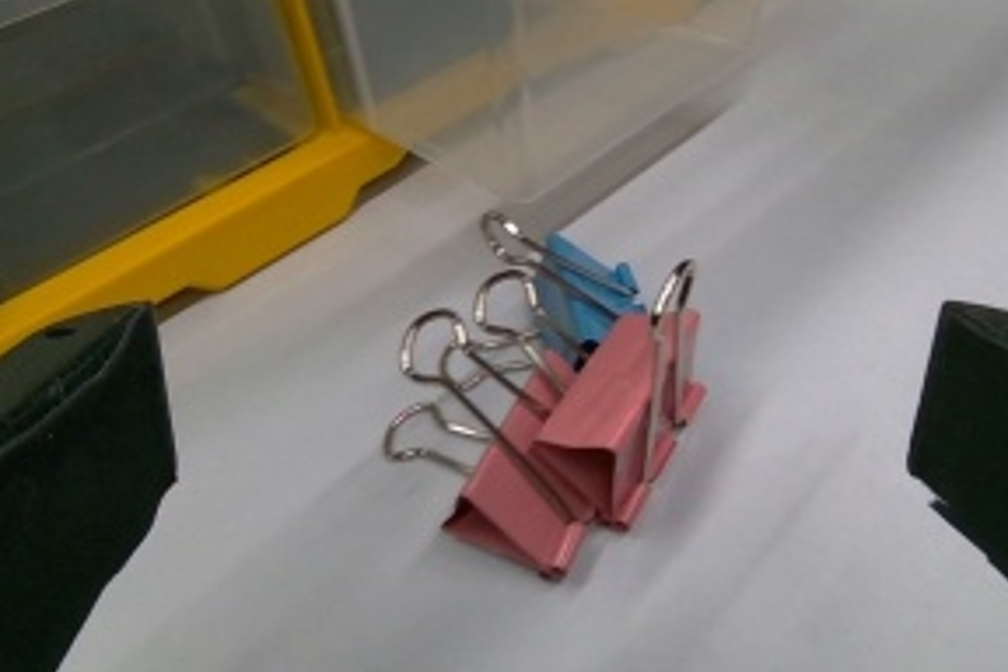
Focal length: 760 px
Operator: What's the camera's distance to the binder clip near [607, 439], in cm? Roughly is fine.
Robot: 14 centimeters
